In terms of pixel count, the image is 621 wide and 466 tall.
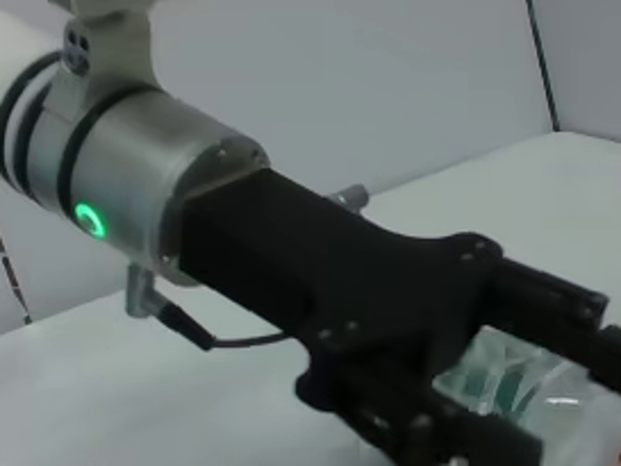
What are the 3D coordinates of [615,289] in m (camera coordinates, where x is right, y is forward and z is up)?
(0.155, 0.697, -0.029)

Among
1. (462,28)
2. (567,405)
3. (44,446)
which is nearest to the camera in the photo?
(567,405)

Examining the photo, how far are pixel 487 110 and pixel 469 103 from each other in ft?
0.05

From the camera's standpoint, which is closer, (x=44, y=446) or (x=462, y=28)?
(x=44, y=446)

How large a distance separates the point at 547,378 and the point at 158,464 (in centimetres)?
22.0

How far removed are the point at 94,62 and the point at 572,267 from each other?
0.35 metres

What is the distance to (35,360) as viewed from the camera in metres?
0.83

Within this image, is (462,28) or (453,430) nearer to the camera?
(453,430)

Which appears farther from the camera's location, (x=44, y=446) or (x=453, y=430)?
(x=44, y=446)

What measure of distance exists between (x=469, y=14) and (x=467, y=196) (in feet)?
0.48

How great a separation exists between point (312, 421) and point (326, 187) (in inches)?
13.88

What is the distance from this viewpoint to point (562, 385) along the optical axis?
0.50 metres

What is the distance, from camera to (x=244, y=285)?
17.43 inches

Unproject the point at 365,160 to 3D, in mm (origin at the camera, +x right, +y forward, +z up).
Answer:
(39, 977, 52)

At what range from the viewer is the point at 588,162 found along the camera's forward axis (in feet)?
3.00

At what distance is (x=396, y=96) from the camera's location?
0.97m

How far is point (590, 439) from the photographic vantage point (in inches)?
20.51

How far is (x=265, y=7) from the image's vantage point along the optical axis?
0.93 metres

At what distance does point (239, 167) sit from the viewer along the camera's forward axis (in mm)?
467

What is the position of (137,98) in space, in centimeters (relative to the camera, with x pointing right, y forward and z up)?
(-5.9, 47.7, 4.6)

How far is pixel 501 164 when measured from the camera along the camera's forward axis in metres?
0.97

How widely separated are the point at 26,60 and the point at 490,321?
19.2 cm

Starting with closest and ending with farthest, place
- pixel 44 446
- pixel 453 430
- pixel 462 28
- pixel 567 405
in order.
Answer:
1. pixel 453 430
2. pixel 567 405
3. pixel 44 446
4. pixel 462 28
